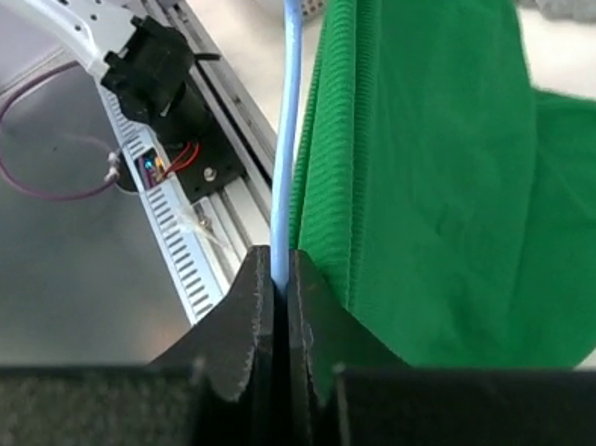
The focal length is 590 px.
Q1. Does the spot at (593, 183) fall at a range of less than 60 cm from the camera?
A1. Yep.

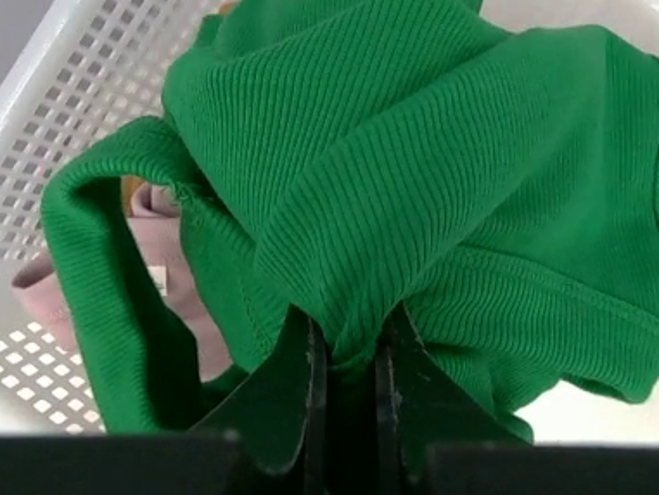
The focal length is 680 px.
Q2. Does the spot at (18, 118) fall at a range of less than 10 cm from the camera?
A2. Nope.

